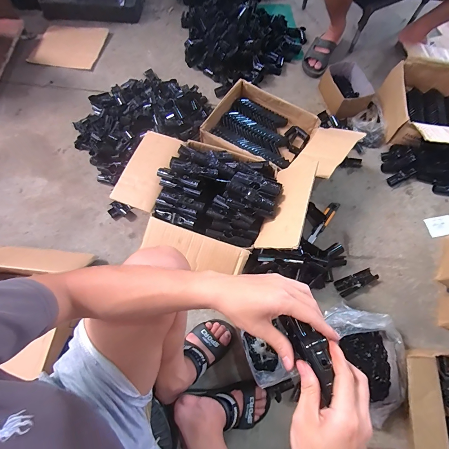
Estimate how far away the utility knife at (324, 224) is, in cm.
89.6
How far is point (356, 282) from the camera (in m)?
0.809
